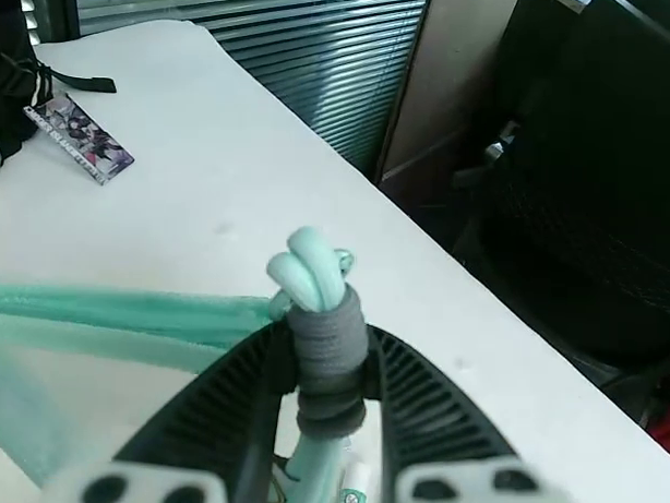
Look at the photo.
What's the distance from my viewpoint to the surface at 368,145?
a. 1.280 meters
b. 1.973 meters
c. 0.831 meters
a
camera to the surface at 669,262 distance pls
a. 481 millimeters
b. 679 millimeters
b
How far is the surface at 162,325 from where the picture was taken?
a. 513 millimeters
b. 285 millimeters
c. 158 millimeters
c
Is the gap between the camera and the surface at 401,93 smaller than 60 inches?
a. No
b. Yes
b
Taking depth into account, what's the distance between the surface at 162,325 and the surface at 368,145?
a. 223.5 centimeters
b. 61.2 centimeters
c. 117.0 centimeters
c
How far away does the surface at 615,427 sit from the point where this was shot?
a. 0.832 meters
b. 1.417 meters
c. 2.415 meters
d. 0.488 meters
d
